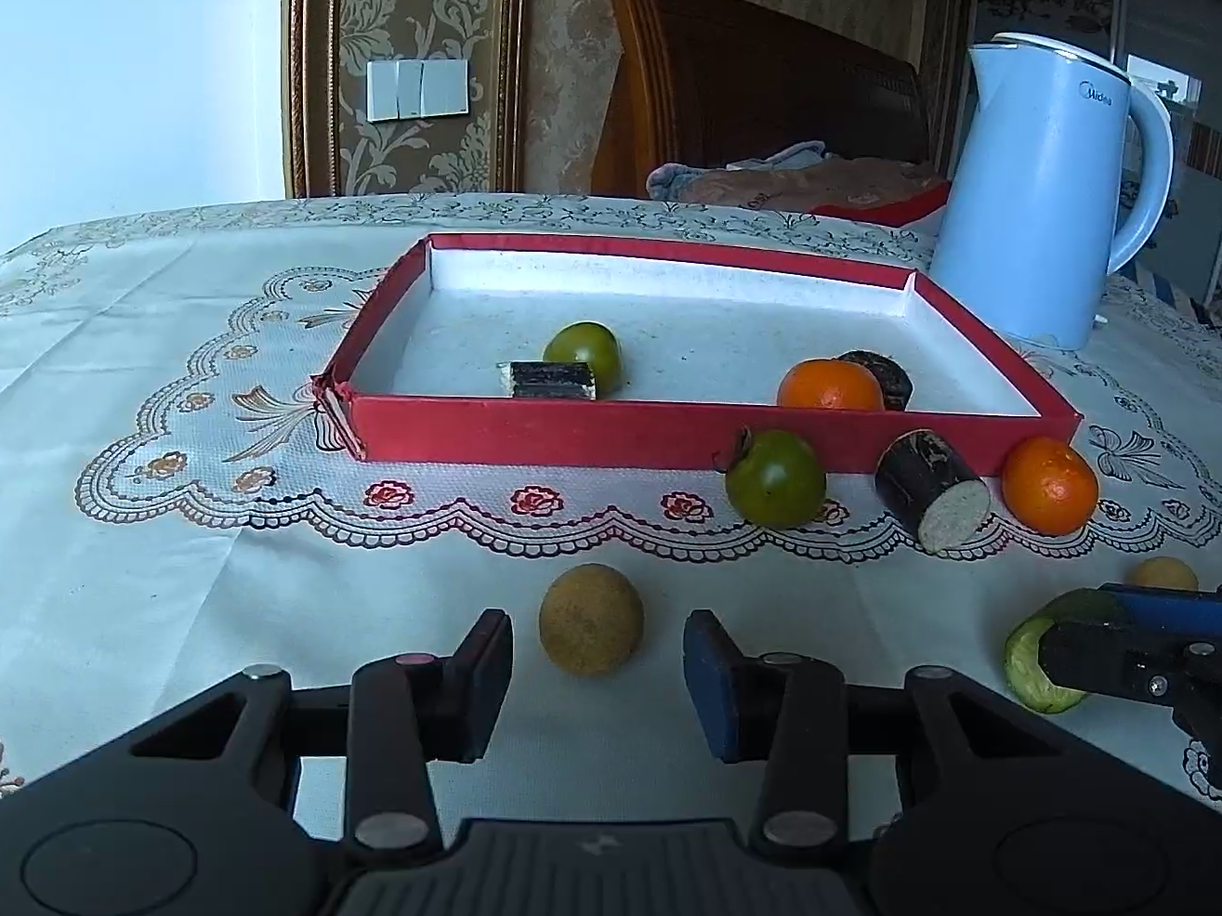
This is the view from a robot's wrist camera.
gripper aperture needed for the tan fruit? Give it in mm. about 27 millimeters
What is the distance between the camera and the tan fruit? Give it in mm. about 170 millimeters
